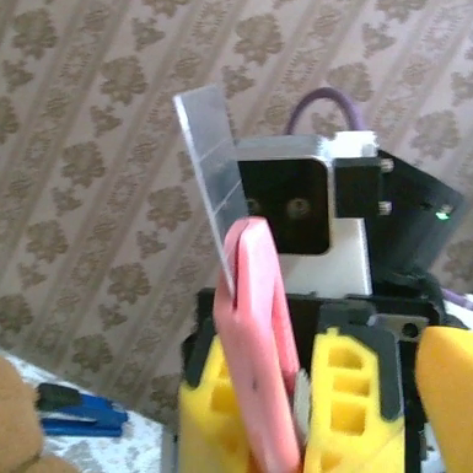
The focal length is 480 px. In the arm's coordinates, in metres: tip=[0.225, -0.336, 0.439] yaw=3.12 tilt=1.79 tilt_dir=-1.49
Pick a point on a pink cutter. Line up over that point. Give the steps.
Pink cutter: pixel (252, 316)
Spot straight below the gripper: (179, 356)
Gap right in the picture ≈ 0.009 m
Gap up in the picture ≈ 0.001 m
Picture right, in the arm's axes = (cos(yaw), sin(yaw)) = (cos(3.12), sin(3.12)) = (-1.000, 0.022)
Picture up, in the arm's axes = (-sin(yaw), cos(yaw)) = (-0.022, -1.000)
Move = gap right * picture right + gap up * picture up = 0.009 * (-1.000, 0.022) + 0.001 * (-0.022, -1.000) = (-0.009, -0.001) m
Goal = tip + move = (0.225, -0.336) + (-0.009, -0.001) = (0.216, -0.337) m
Length of the move = sqrt((-0.009)^2 + (-0.001)^2) = 0.009 m
Lined up already (within 0.02 m)? 0.009 < 0.02, so yes
